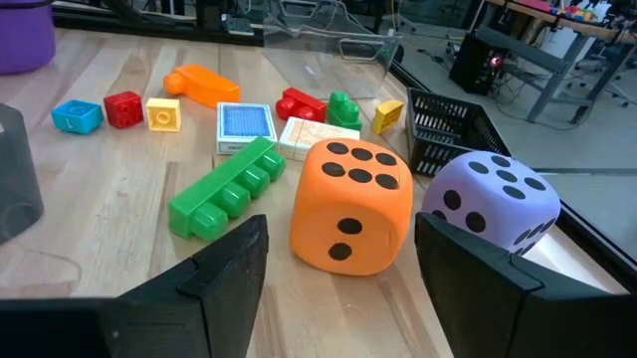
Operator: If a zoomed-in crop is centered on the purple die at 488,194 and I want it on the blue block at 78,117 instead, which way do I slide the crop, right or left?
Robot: Left.
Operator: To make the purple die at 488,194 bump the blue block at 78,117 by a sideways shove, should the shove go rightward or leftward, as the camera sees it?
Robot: Leftward.
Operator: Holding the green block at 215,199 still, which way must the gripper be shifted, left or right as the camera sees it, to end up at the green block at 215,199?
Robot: Left.
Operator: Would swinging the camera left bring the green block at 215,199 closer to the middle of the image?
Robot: Yes.
